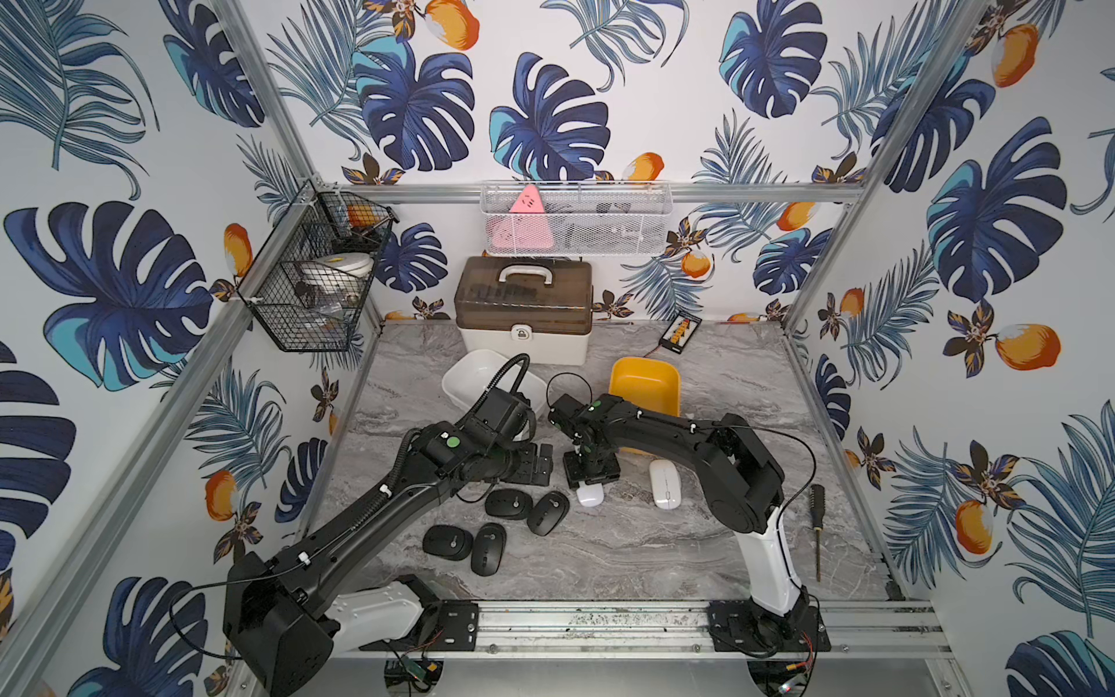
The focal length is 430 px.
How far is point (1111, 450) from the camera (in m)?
0.522
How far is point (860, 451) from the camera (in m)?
0.982
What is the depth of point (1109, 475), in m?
0.524
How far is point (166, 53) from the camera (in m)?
0.612
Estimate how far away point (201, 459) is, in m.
0.664
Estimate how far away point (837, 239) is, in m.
1.025
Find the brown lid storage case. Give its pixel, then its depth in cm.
(525, 309), 98.4 cm
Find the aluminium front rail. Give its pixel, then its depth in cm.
(507, 628), 77.2 cm
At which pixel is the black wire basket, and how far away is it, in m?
(308, 291), 0.957 m
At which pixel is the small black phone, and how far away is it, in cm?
(681, 330), 119.9 cm
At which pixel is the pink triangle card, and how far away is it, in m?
(525, 227), 0.885 m
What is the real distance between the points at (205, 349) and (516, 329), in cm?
56.5
